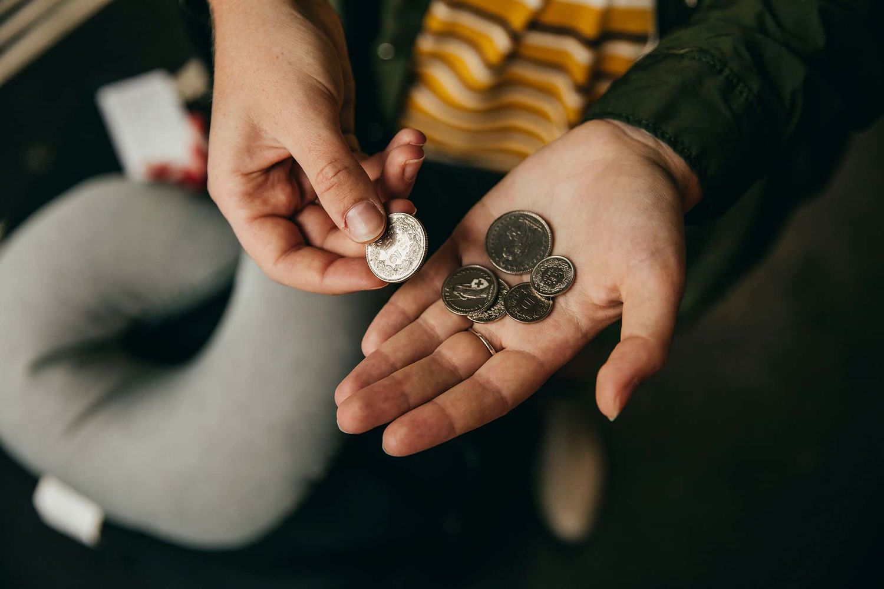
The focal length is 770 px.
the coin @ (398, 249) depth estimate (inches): 11.8
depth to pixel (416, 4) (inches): 14.1
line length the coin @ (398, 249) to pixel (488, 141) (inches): 4.9
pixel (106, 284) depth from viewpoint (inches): 15.9
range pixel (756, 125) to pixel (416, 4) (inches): 6.3
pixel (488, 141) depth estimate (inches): 15.7
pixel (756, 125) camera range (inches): 12.2
